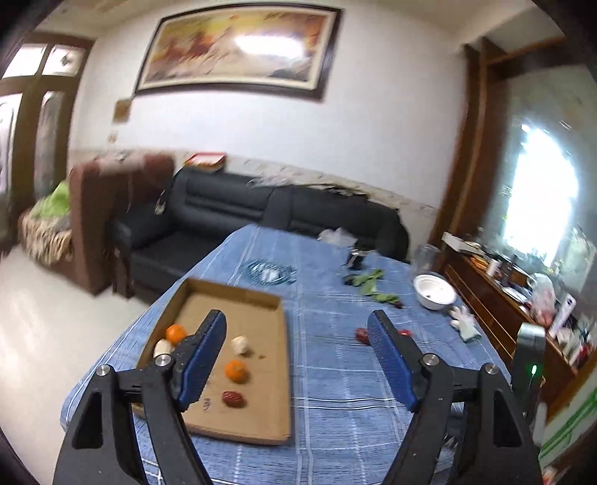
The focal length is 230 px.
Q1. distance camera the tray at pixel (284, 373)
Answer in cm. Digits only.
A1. 30.0

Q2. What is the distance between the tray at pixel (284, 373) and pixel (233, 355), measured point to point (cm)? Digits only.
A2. 9.1

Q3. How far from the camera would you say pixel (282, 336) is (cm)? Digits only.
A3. 37.3

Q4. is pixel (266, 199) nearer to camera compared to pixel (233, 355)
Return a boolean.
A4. False

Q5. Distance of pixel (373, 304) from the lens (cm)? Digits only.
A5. 56.4

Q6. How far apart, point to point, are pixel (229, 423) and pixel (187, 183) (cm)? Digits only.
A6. 167.6

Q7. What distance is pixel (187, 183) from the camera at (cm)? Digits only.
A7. 153.9

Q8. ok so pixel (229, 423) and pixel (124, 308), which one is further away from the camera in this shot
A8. pixel (124, 308)

